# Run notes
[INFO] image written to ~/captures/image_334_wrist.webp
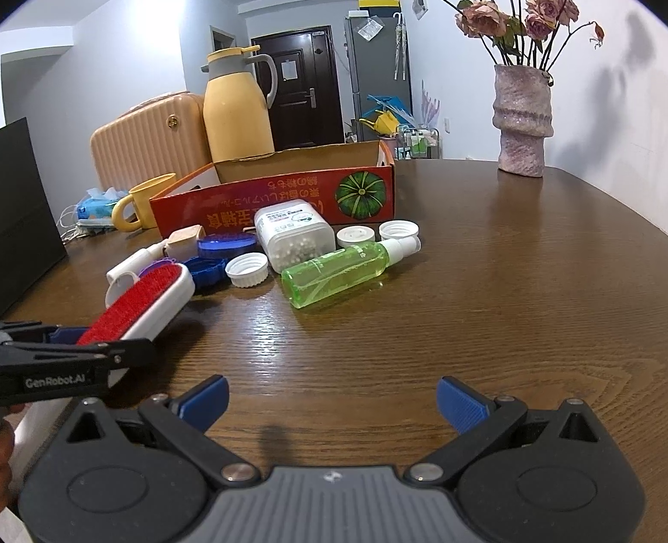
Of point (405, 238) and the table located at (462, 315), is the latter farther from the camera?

No.

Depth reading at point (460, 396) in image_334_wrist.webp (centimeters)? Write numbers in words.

Ten centimetres.

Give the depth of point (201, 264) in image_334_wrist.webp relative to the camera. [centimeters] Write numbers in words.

Thirty-one centimetres.

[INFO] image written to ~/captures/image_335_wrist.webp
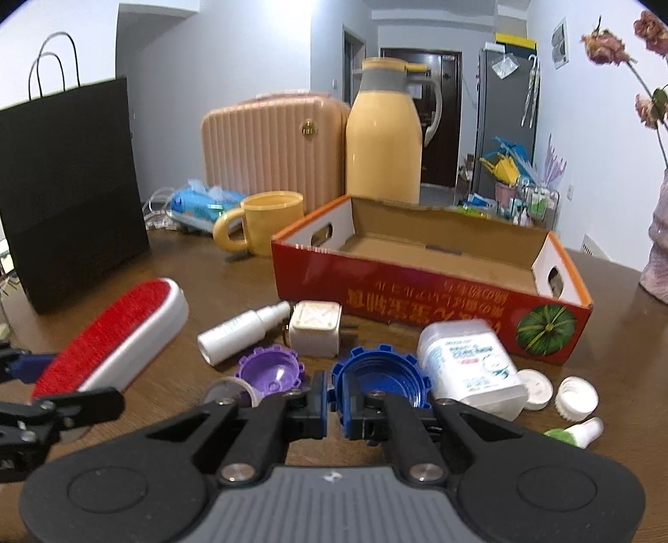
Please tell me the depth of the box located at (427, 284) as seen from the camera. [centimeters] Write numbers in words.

Twenty-eight centimetres.

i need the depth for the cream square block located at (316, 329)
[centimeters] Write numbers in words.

Twenty-seven centimetres.

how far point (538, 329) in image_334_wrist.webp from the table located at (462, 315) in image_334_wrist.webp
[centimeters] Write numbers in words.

Six centimetres.

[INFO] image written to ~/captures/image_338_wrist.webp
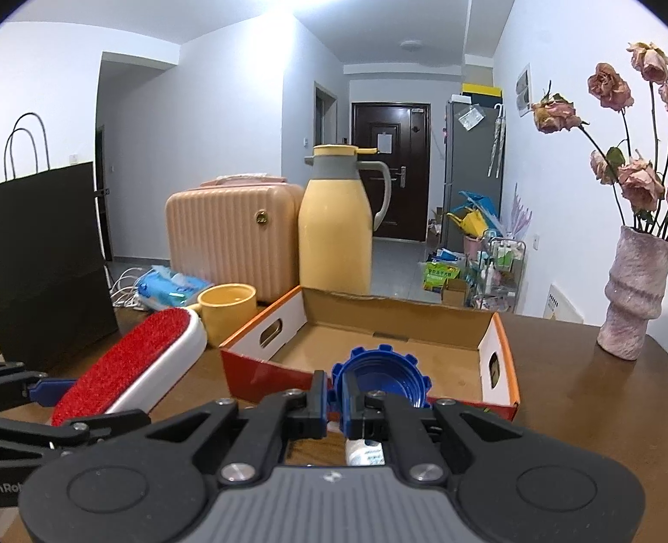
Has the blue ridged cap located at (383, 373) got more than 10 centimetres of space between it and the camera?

Yes.

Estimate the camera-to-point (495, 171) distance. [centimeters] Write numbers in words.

Two hundred sixty-six centimetres.

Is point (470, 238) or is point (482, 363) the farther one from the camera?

Point (470, 238).

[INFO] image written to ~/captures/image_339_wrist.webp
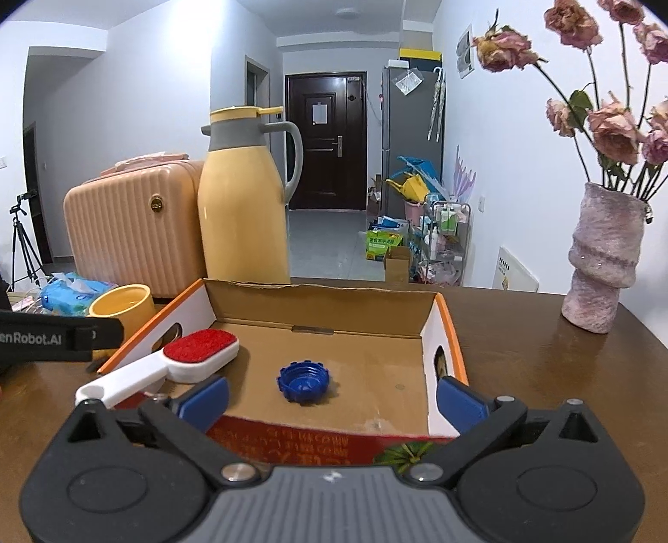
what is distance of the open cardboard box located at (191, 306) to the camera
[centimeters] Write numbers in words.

Forty centimetres.

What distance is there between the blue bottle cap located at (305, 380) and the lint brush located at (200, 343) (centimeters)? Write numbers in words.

Twelve centimetres.

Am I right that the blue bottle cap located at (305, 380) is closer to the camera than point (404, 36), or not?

Yes.

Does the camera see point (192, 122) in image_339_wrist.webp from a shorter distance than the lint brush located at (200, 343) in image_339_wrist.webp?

No.

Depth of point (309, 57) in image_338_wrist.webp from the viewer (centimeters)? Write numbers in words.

Three hundred three centimetres.

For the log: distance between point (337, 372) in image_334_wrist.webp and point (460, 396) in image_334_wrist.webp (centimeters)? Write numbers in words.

Ten centimetres.

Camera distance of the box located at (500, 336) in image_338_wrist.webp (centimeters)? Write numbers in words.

Thirty-nine centimetres.

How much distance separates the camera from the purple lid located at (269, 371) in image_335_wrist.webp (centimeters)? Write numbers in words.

Twenty-six centimetres.

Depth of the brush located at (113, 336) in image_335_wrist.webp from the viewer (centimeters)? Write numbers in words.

Fifteen centimetres.

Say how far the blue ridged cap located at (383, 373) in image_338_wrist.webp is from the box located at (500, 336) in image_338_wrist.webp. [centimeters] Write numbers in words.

Thirty-one centimetres.

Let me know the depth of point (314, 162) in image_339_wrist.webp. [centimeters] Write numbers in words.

Four hundred fifty-four centimetres.

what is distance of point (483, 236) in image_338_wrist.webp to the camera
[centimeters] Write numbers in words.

Two hundred twenty-one centimetres.

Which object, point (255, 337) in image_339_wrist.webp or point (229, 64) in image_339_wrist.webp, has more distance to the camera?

Point (229, 64) in image_339_wrist.webp.

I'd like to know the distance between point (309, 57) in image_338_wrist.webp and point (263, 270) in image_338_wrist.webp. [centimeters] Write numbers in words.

Three hundred forty-three centimetres.

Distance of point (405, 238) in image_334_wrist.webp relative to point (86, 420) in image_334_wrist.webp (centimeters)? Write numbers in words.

Twenty-seven centimetres.

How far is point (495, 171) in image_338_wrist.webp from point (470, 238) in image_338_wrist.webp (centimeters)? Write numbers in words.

Seventy-seven centimetres.

